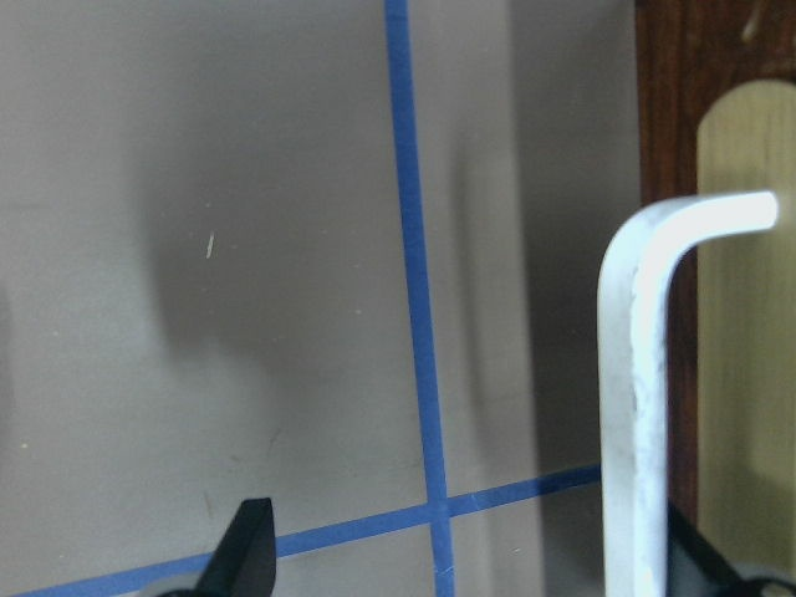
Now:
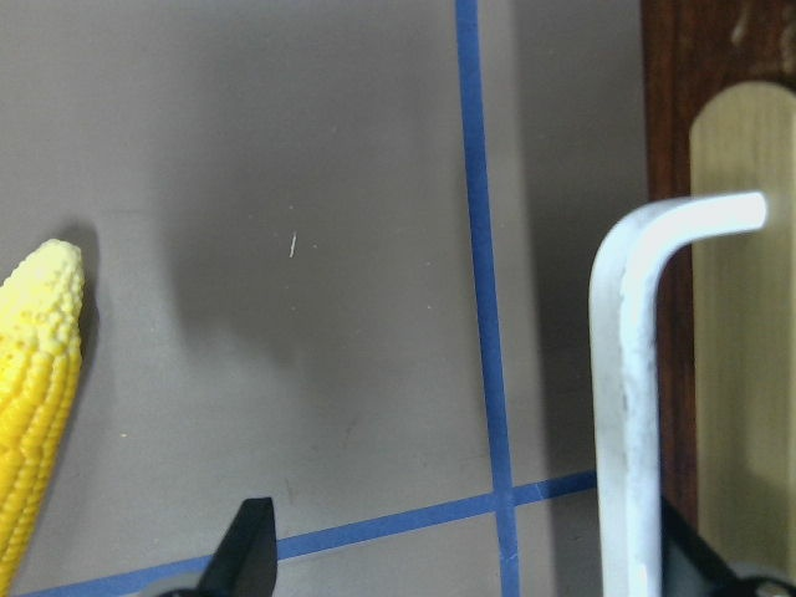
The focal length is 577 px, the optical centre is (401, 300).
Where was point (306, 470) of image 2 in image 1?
[226, 482]
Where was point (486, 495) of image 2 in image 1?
[420, 506]
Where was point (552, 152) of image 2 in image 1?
[488, 152]
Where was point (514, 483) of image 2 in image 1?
[449, 493]
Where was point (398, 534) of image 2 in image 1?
[326, 548]
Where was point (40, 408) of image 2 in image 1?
out of view
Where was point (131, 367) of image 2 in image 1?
[32, 373]
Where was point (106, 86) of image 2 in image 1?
[3, 73]
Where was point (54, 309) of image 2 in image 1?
out of view
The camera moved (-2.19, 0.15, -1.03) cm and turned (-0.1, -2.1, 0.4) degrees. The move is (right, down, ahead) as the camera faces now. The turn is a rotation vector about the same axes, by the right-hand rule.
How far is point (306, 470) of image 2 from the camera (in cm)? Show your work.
Same point in image 1: (226, 482)
Lens distortion: small
Without the rotation = (226, 482) rotated by (0.1, 2.1, -0.4) degrees = (250, 480)
Parallax in x = 250 − 306 = -56 px
Pixels from centre = 250 − 401 = -151 px
Depth = (focal length × move right − pixels from centre × move ahead) / parallax = (577 × (-2.19) − (-151) × (-1.03)) / (-56) = (-1263.63 − 155.53) / (-56) = -1419.16 / (-56) = 25.3 cm
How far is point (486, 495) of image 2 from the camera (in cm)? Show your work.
Same point in image 1: (420, 506)
Lens distortion: small
Without the rotation = (420, 506) rotated by (0.1, 2.1, -0.4) degrees = (443, 505)
Parallax in x = 443 − 486 = -43 px
Pixels from centre = 443 − 401 = 42 px
Depth = (focal length × move right − pixels from centre × move ahead) / parallax = (577 × (-2.19) − 42 × (-1.03)) / (-43) = (-1263.63 − (-43.26)) / (-43) = -1220.37 / (-43) = 28.4 cm
